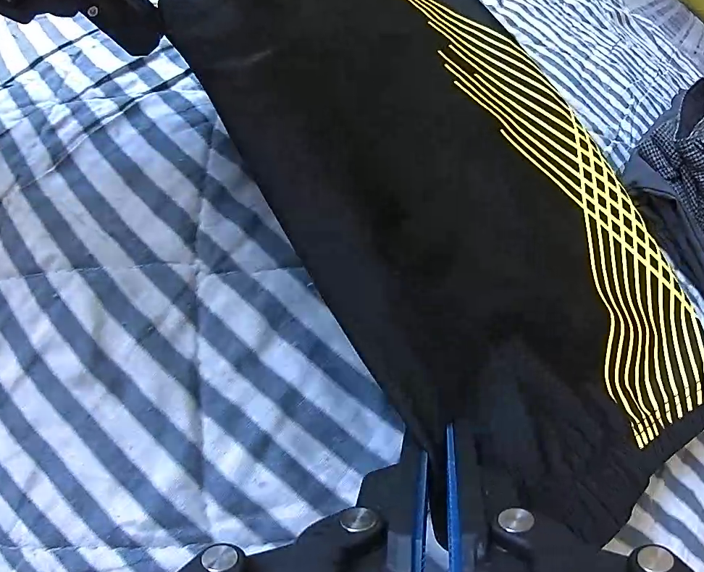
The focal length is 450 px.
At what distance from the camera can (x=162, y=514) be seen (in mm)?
126

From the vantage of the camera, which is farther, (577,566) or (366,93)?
(366,93)

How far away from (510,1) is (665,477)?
0.42 m

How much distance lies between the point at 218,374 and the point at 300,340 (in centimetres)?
3.4

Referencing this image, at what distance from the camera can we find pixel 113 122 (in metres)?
0.19

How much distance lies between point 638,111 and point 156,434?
42.0 cm

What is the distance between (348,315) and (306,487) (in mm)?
61

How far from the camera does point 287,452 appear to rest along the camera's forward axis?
14.4cm

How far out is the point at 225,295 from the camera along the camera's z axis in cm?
16.4

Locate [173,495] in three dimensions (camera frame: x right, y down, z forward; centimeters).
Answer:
(-6.4, 6.9, 12.9)

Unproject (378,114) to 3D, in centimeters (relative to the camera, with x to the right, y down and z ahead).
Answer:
(0.8, -6.3, 15.2)

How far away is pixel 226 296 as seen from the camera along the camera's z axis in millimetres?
164

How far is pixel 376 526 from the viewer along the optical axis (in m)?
0.07

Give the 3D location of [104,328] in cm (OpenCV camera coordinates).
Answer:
(-9.5, 1.4, 14.8)

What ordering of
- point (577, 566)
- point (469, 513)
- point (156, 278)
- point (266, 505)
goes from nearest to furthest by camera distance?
point (577, 566) < point (469, 513) < point (266, 505) < point (156, 278)

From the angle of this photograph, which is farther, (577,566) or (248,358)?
(248,358)

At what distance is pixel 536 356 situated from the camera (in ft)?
0.50

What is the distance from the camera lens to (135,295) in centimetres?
15.6

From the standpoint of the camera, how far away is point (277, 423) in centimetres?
14.8

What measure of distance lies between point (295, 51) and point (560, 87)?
234 millimetres

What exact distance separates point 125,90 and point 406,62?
0.15 metres

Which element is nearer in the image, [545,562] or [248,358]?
[545,562]

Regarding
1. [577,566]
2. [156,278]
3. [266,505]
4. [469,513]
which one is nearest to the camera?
[577,566]
